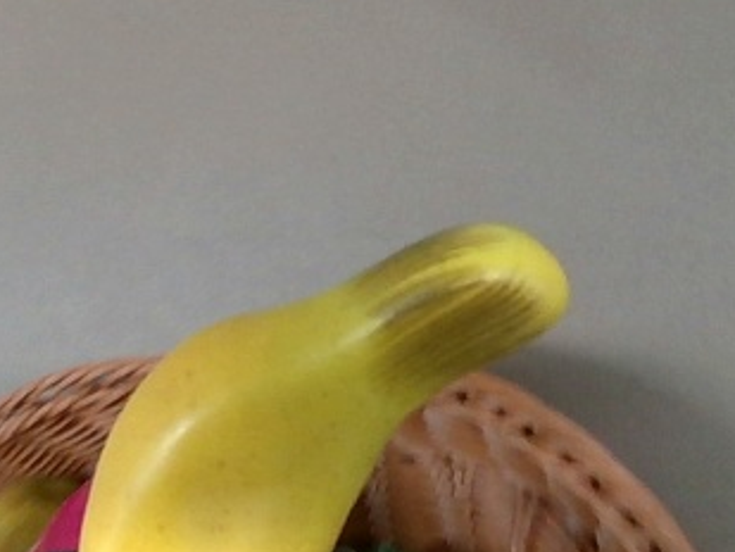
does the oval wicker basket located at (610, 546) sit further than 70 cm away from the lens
nope

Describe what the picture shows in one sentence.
A smooth yellow fruit-like object with a narrow, brown-streaked end sits in a brown woven basket, with a bit of something magenta beside it, against a plain grey background.

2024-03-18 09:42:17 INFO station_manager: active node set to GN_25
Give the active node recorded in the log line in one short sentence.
The active node is GN_25.

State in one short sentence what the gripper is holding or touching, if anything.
No gripper is visible, and nothing is seen being held.

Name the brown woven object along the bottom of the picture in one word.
Basket

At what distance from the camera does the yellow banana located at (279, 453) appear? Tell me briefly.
Roughly 13.2 cm from the viewpoint.

